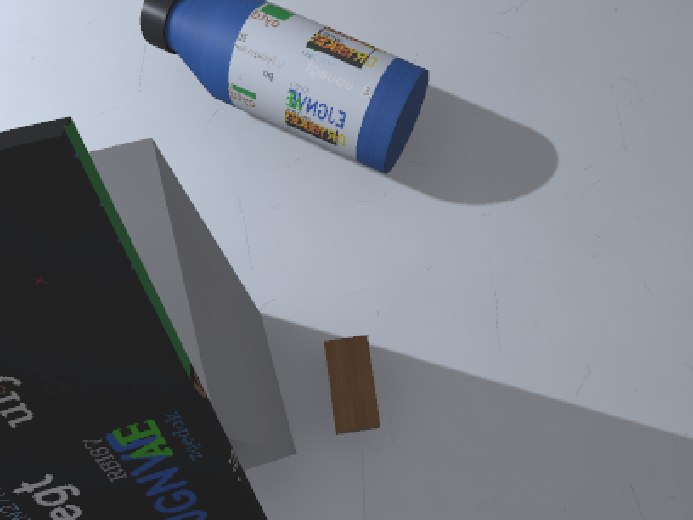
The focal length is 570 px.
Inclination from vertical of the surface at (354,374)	90°
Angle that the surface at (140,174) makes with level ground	0°
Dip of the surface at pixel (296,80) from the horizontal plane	37°
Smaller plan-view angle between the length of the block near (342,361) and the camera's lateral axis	83°
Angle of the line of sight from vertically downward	20°
